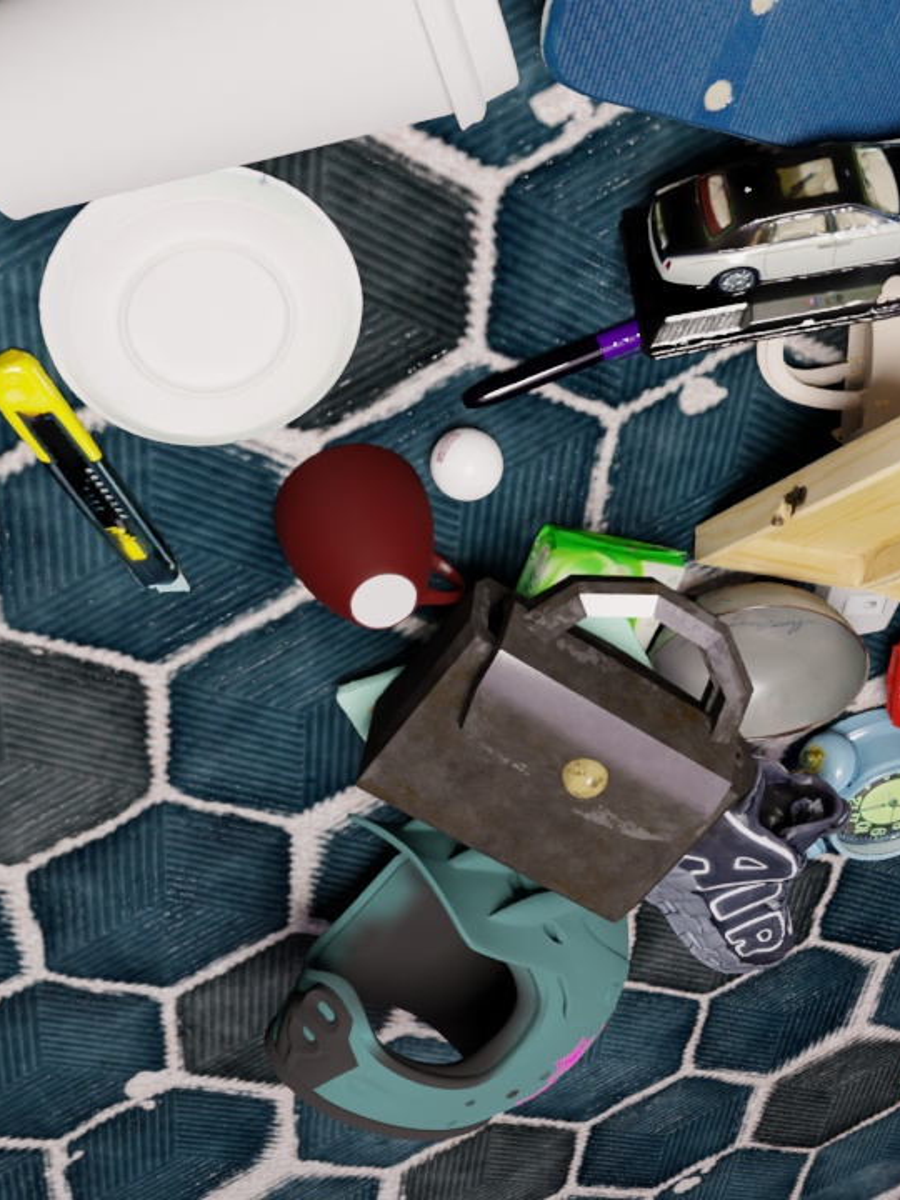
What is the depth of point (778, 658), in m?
0.962
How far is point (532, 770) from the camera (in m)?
0.814
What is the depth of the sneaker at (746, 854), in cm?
106.6
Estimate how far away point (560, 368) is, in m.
0.841
